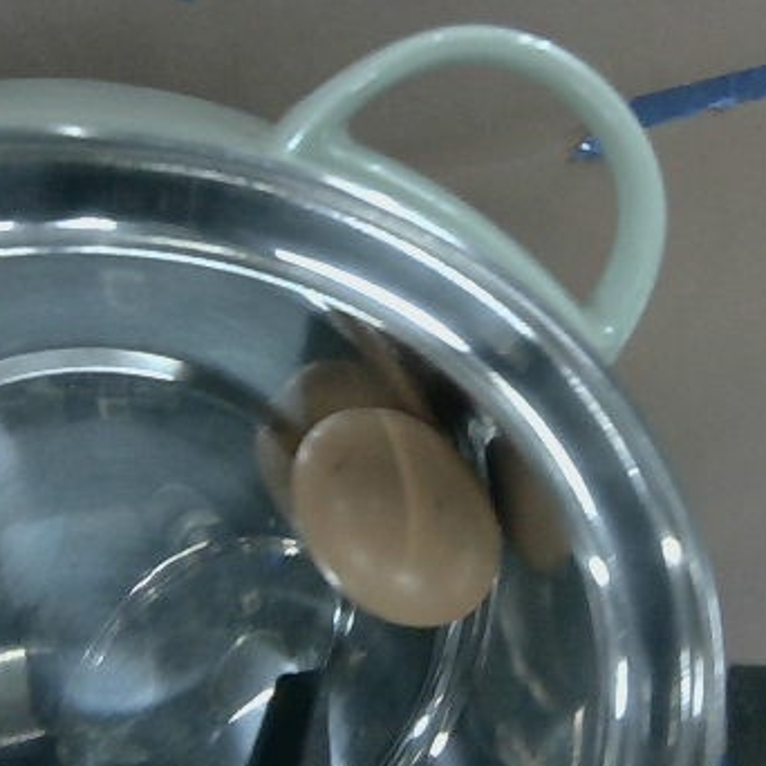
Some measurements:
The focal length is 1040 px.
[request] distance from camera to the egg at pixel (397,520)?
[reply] 9.6 in
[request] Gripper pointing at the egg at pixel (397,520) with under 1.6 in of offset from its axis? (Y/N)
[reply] Y
